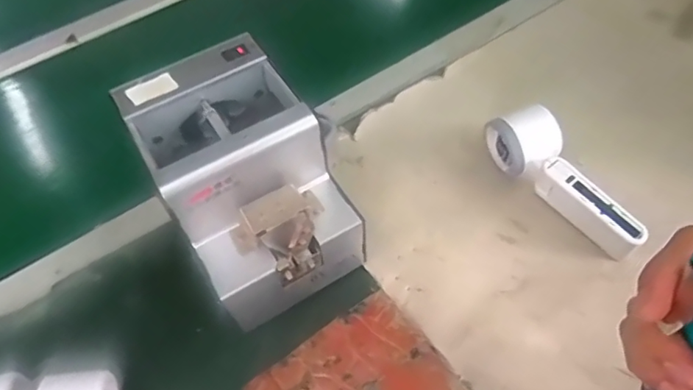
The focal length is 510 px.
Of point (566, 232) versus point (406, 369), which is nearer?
point (406, 369)

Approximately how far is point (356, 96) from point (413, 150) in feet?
0.334

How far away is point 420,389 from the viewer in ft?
1.184

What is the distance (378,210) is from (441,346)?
140 millimetres

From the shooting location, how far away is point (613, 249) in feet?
1.462

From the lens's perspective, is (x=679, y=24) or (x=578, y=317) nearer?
(x=578, y=317)

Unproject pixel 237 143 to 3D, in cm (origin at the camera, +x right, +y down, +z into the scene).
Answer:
(-7.6, -3.6, 36.1)

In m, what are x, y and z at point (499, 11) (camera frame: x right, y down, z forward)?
(0.191, -0.229, 0.641)

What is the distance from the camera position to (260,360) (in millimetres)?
422

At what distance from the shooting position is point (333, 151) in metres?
0.534

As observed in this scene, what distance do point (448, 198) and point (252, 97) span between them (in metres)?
0.207

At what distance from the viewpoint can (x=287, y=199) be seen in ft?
1.248

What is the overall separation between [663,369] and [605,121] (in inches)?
13.72

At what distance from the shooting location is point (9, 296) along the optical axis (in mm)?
473

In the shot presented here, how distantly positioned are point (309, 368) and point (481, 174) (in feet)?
0.851

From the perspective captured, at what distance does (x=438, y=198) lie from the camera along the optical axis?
49.7 cm

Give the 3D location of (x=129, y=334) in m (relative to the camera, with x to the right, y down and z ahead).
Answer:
(-0.182, 0.117, 0.429)

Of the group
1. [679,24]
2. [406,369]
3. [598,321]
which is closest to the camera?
[406,369]

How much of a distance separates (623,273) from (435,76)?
27.9 centimetres

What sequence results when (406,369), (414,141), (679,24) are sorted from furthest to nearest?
(679,24)
(414,141)
(406,369)

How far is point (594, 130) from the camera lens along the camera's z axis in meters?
0.531

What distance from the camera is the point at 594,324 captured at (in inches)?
16.45

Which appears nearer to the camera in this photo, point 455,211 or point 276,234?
point 276,234
